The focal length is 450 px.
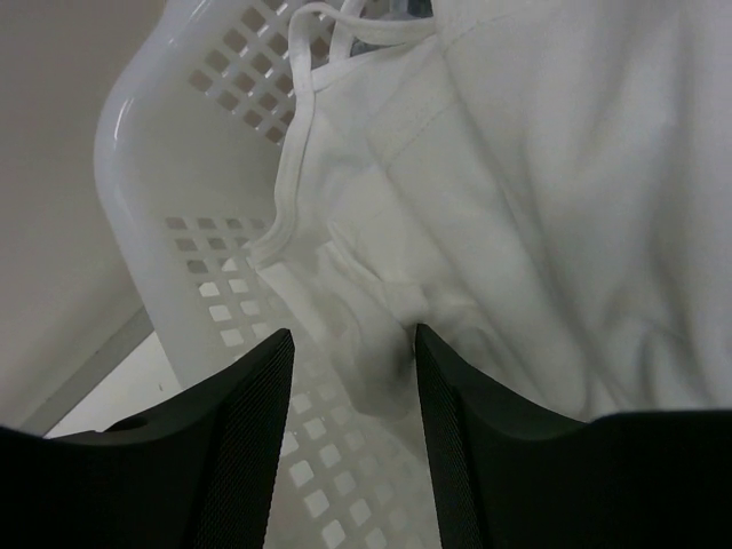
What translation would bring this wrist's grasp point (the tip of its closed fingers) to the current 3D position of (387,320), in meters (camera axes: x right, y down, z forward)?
(0.012, -0.005, 0.006)

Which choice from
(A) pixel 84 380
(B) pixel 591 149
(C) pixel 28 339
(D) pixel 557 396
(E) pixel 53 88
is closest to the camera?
(B) pixel 591 149

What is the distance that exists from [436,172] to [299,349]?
8.7cm

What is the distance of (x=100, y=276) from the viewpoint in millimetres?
268

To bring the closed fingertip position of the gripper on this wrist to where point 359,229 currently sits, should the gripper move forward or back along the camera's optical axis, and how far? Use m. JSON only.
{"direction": "forward", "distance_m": 0.021}

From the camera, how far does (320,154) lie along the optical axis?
178 millimetres

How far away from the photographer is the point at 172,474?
60 mm

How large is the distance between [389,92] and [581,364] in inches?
4.37

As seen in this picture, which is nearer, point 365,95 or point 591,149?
point 591,149

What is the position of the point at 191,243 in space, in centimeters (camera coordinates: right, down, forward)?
(-6.9, -1.4, 17.6)

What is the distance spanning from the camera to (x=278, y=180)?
0.591ft

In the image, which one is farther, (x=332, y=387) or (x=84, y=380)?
(x=84, y=380)

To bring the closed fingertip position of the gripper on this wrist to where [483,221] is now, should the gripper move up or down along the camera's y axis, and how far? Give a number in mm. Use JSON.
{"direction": "up", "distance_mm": 35}

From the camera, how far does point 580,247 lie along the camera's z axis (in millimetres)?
99

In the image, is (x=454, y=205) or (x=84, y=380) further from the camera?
(x=84, y=380)

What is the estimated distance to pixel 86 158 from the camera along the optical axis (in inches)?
7.57

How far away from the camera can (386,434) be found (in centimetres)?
18.0

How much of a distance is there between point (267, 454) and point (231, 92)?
131mm

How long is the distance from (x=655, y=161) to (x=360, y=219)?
0.103 meters

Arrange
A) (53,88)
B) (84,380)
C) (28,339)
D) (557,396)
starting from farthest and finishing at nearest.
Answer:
(84,380) → (28,339) → (53,88) → (557,396)

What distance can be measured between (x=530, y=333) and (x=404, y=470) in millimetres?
84

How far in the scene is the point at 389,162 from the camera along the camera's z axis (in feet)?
0.475

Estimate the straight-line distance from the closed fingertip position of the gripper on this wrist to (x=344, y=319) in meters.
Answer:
0.020

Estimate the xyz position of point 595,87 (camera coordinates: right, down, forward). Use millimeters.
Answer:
(47, -40, 92)

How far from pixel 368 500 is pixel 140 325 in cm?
22.3

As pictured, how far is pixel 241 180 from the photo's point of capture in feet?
0.653

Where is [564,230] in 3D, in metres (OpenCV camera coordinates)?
(0.044, -0.011, 0.100)
